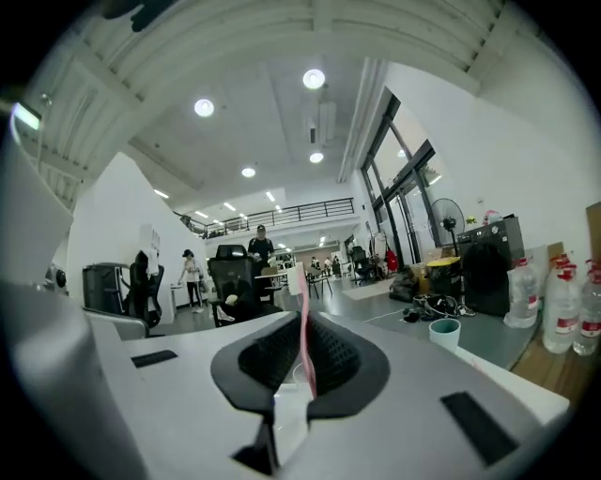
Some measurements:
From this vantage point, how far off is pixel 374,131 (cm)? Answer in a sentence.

From the viewpoint of this photo, pixel 374,131 is 365.5cm away.

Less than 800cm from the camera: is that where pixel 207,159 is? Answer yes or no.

yes

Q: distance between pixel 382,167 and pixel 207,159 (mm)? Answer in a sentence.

The 3D distance between pixel 382,167 and pixel 207,159 comes to 6948mm.

